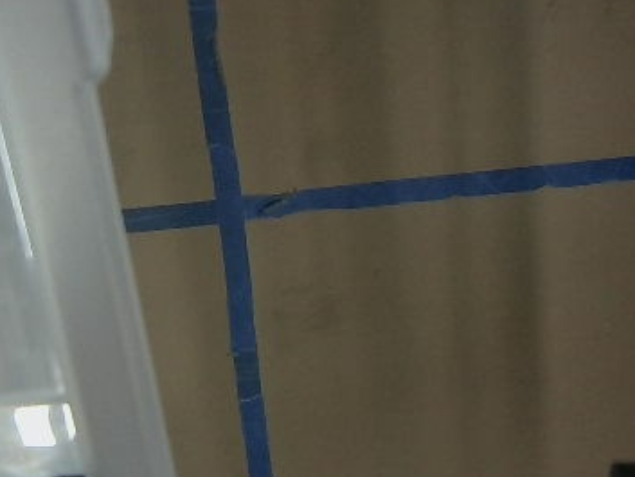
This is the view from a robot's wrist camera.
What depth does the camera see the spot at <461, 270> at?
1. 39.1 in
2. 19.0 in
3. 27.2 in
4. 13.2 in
4.
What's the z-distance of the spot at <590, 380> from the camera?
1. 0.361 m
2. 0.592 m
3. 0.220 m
1.
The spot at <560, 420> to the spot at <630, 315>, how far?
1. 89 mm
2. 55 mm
2.
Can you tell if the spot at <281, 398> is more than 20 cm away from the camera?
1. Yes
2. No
1.
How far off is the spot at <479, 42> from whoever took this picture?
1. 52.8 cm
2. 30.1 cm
2.
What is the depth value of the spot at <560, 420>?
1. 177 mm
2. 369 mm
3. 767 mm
2.
